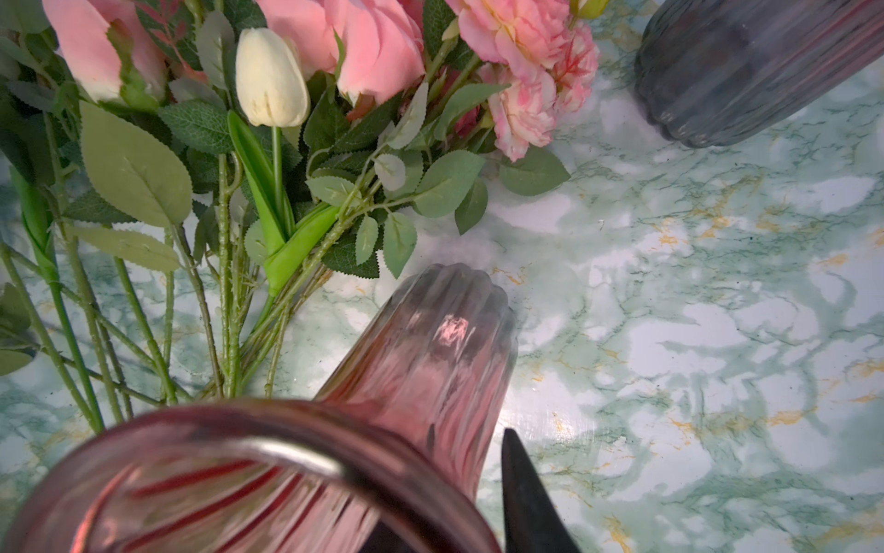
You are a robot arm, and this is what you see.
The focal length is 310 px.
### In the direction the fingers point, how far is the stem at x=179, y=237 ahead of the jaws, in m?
0.135m.

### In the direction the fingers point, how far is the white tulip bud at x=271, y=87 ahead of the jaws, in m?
0.121m.

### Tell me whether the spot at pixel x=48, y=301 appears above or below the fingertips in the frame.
Above.

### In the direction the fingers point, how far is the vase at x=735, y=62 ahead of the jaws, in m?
0.130m.

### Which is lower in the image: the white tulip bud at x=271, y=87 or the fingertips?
The fingertips.

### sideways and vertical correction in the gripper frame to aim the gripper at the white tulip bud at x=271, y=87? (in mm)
Left 100mm / up 96mm.

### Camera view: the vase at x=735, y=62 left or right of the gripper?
Right.

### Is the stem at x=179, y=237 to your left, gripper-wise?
Yes.

